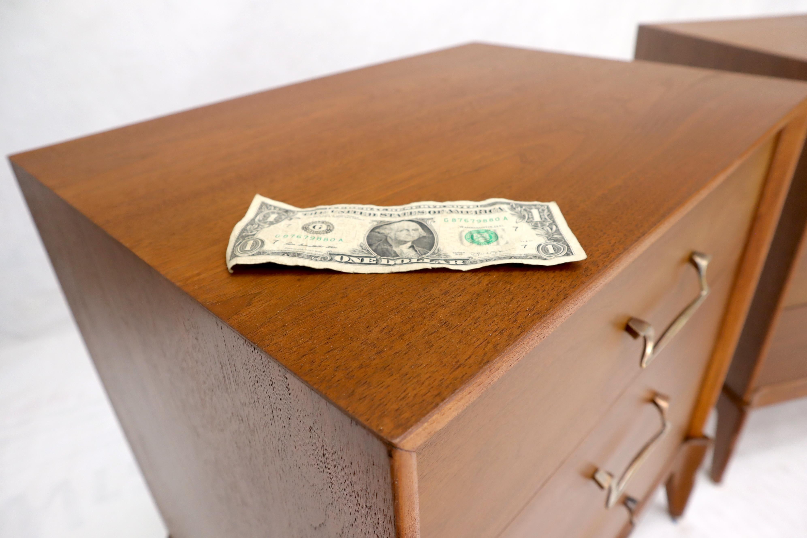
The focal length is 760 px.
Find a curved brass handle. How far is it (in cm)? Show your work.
Position in the image: (677, 322)
Edge pixels: (639, 364), (711, 256)
Size in pixels = sqrt((711 - 639)^2 + (364 - 256)^2) = 130 px
Actual size: about 7.0 cm
Depth = focal length * actual size / size in pixels = 760 * 7.0 / 130 = 40.9 cm
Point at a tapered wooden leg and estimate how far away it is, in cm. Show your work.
Position in the image: (727, 431)
Edge pixels: (716, 481), (733, 397)
Size in pixels = sqrt((733 - 716)^2 + (481 - 397)^2) = 86 px
Actual size: about 7.7 cm
Depth = focal length * actual size / size in pixels = 760 * 7.7 / 86 = 68.0 cm
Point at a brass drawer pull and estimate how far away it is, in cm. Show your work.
Position in the image: (637, 460)
Edge pixels: (605, 506), (669, 399)
Size in pixels = sqrt((669 - 605)^2 + (506 - 399)^2) = 125 px
Actual size: about 7.4 cm
Depth = focal length * actual size / size in pixels = 760 * 7.4 / 125 = 45.0 cm
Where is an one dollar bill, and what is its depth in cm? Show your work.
Position in the image: (403, 236)
Edge pixels: (232, 236), (573, 234)
Size in pixels = sqrt((573 - 232)^2 + (236 - 234)^2) = 341 px
Actual size: about 14.5 cm
Depth = focal length * actual size / size in pixels = 760 * 14.5 / 341 = 32.3 cm
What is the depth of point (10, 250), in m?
0.94
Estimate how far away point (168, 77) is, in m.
0.96
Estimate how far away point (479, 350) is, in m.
0.27
